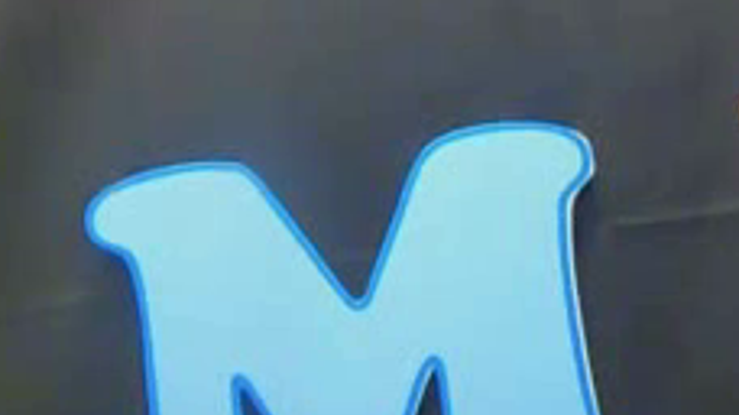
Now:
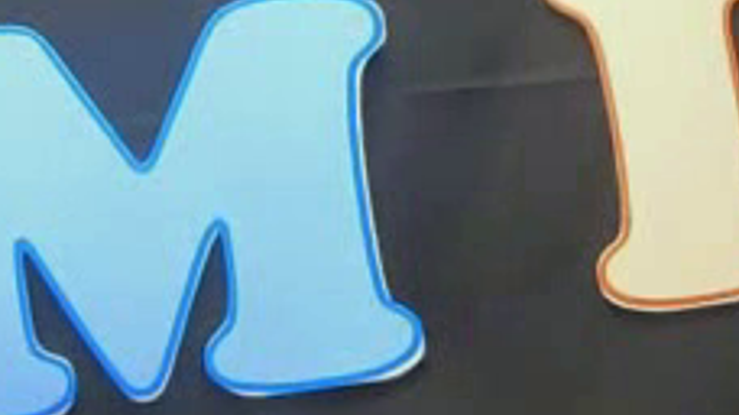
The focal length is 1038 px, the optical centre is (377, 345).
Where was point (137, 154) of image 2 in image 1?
[352, 291]
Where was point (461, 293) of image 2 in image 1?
out of view
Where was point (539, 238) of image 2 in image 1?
out of view
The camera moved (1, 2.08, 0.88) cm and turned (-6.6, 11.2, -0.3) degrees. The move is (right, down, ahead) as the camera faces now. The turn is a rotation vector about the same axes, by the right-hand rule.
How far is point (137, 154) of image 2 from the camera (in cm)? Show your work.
Same point in image 1: (352, 291)
Lens distortion: too large to triangulate
Estimated depth: about 70.3 cm
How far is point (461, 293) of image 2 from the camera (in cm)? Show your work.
Same point in image 1: out of view, so can't triangulate
Estimated depth: about 73.8 cm
